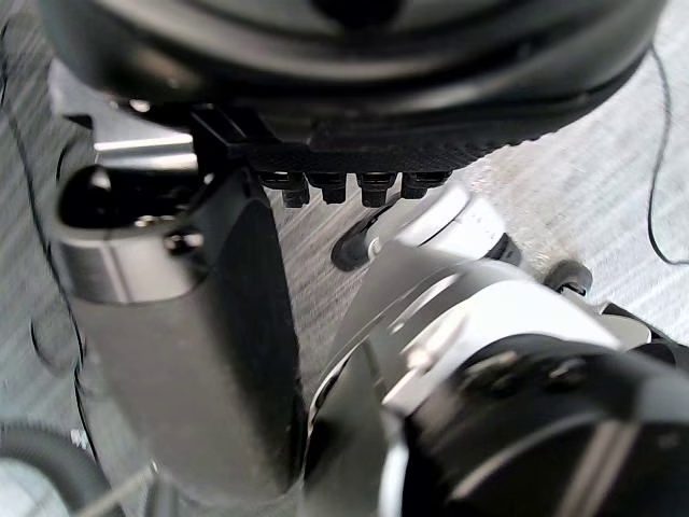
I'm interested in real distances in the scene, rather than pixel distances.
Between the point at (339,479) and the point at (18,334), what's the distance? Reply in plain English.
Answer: Looks like 1028 mm.
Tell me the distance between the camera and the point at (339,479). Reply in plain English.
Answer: Around 75 mm.
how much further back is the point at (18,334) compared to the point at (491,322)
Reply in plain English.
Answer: Roughly 640 mm farther from the camera.
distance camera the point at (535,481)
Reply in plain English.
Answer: Approximately 67 mm.
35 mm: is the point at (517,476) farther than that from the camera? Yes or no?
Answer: yes
